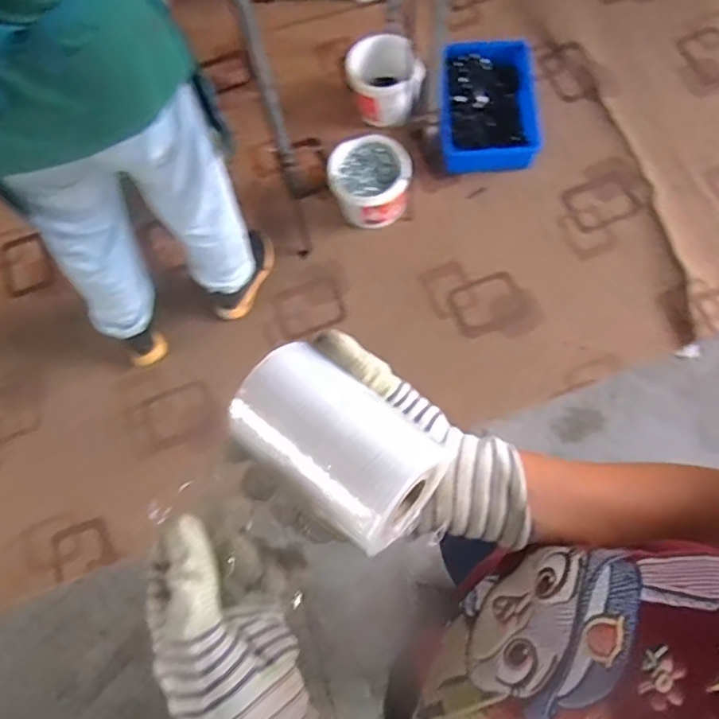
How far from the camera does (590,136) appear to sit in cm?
173.5

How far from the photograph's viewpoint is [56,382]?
156.6 cm

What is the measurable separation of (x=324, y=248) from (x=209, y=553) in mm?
1386

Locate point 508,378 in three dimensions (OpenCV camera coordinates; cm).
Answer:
(36.8, 4.8, 147.5)

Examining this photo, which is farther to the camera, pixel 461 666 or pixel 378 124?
pixel 378 124

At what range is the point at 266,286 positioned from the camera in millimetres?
1586

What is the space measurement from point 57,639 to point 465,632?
4.568 ft

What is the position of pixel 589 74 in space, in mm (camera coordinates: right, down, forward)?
(692, -857, 1794)

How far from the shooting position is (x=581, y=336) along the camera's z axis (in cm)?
147.2

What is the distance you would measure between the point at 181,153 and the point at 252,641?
0.85 m

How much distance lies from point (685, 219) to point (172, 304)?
135.4cm

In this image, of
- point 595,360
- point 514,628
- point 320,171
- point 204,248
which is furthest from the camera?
point 320,171

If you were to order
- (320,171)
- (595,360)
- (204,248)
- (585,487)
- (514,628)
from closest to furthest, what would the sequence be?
(514,628) < (585,487) < (204,248) < (595,360) < (320,171)

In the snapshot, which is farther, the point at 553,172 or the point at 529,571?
the point at 553,172

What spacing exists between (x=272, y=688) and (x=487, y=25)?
2002mm

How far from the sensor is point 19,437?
59.95 inches

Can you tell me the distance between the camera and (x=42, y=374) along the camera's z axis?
1.57m

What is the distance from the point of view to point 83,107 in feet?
2.57

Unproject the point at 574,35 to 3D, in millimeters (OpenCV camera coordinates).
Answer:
(660, -994, 1832)

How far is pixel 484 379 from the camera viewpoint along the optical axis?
1491 mm

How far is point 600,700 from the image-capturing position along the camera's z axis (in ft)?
0.77

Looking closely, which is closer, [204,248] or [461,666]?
[461,666]

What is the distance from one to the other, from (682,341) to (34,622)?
5.435ft
